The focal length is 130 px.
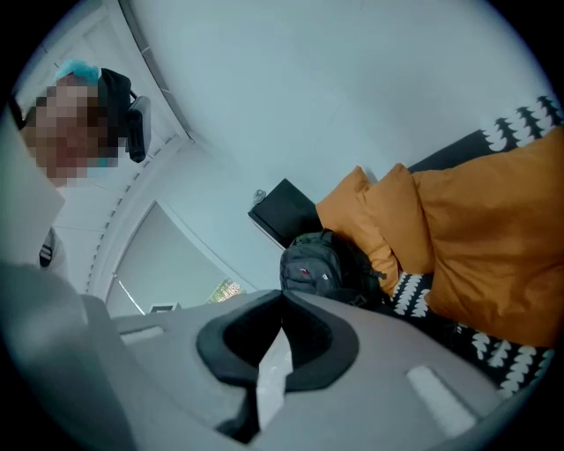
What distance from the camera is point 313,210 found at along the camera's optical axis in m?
1.106

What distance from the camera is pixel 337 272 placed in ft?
1.401

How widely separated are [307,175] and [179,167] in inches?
87.63

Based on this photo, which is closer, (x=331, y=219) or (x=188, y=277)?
(x=331, y=219)

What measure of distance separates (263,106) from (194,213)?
178.7cm

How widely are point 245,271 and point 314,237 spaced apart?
1.545 meters

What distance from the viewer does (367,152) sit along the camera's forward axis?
17.21 inches

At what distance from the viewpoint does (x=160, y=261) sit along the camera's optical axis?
171.3cm

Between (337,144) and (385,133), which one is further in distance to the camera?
(337,144)

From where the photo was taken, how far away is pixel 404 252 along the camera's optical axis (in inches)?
14.11

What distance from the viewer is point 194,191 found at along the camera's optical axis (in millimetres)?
1833

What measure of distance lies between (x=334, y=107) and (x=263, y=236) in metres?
1.683

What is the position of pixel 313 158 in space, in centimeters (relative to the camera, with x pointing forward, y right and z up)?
(69.3, 18.0, 37.9)

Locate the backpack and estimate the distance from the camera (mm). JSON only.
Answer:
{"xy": [322, 263], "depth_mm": 447}

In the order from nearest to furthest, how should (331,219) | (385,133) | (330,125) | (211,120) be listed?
(385,133), (330,125), (331,219), (211,120)

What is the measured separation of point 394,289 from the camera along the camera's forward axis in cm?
40.2

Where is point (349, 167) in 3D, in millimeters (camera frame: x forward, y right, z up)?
(563, 323, 273)

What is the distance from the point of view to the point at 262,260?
1858 mm
